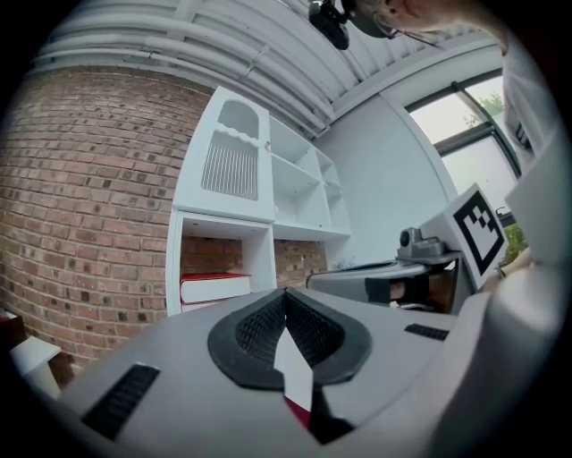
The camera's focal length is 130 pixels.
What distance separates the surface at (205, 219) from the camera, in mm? It's 316 millimetres away.
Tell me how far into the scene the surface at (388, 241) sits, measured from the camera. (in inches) About 28.7 inches.
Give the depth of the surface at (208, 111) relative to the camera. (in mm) I'd estimate 367 millimetres.
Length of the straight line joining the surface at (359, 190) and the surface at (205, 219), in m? That's roughly 1.033 metres.
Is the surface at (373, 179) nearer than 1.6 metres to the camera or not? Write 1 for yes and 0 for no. 1
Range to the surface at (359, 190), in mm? Close to 939 millimetres.
